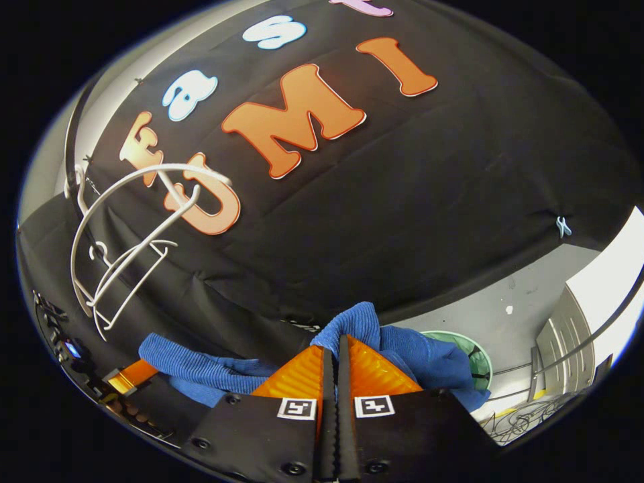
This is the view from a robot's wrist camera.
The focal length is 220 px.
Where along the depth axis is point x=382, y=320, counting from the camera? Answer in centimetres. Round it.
117 cm.
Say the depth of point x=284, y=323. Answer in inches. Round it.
41 in.
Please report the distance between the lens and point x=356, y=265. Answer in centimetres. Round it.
88 cm.
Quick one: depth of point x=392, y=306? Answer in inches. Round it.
42 in.
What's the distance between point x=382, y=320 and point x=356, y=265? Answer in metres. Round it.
0.55 m.
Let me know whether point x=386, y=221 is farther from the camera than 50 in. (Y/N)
N.
